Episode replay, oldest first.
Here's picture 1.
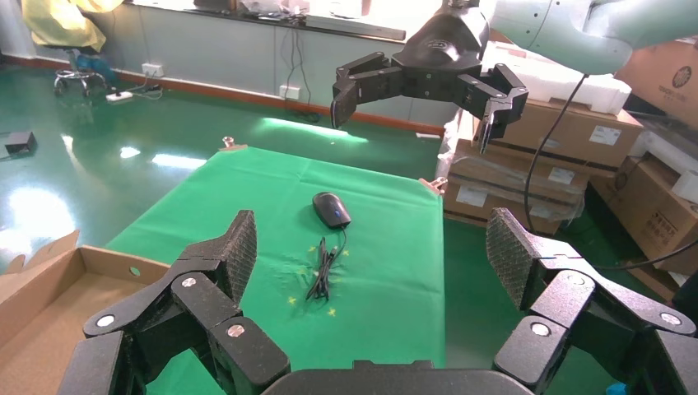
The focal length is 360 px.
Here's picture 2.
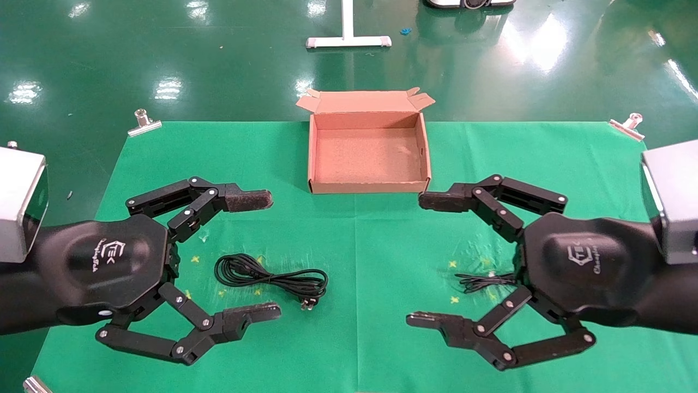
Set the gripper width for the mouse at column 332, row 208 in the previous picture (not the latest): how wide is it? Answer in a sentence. The real-world width of the mouse at column 332, row 208 in the previous picture (not the latest) is close to 5.9 centimetres.
